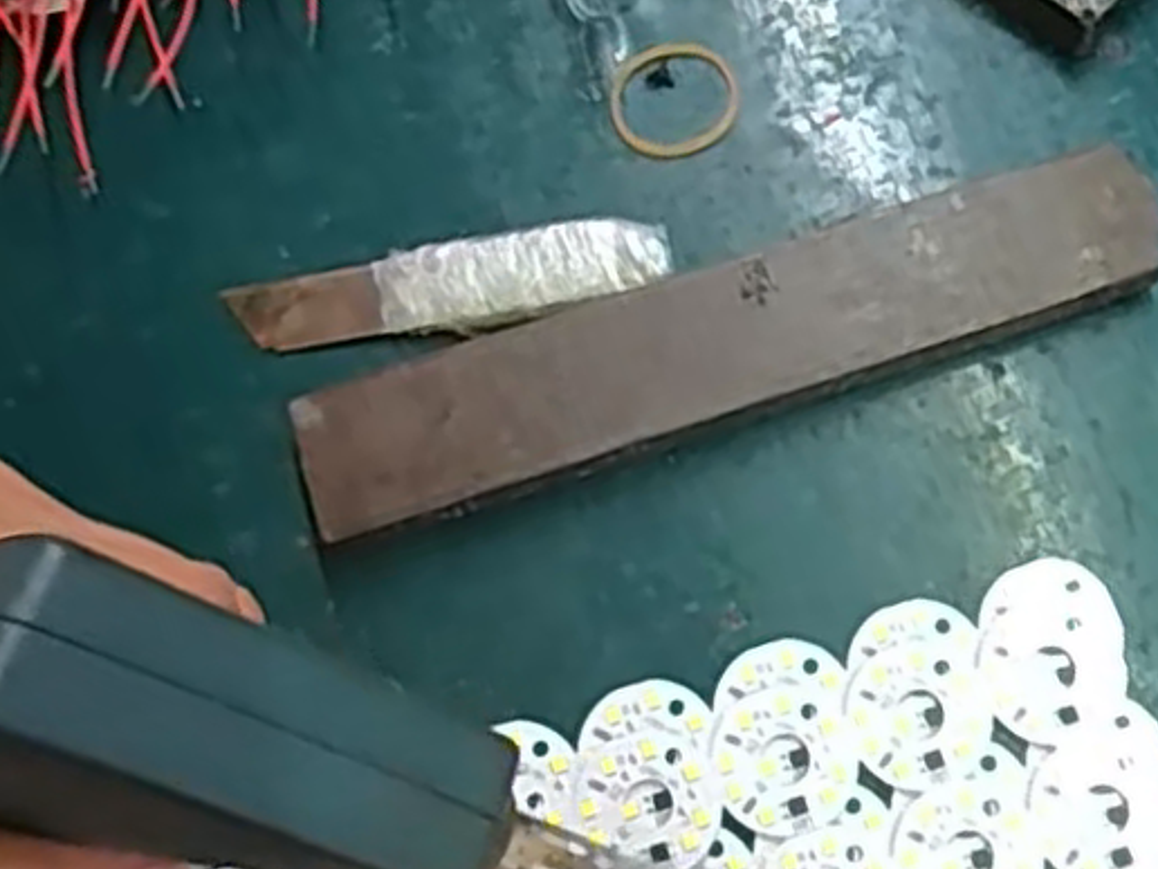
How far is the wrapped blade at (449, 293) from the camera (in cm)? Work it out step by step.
Endpoints: (240, 328), (670, 251)
Real size ~ 10.3 cm
Apparent size = sqrt((670 - 240)**2 + (328 - 251)**2) = 437 px
Focal length ~ 1360 px
Depth = focal length * real size / apparent size = 1360 * 10.3 / 437 = 32.1 cm
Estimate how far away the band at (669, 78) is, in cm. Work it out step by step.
Endpoints: (606, 102), (742, 102)
Real size ~ 3.4 cm
Apparent size = 742 - 606 = 136 px
Depth = focal length * real size / apparent size = 1360 * 3.4 / 136 = 34.0 cm
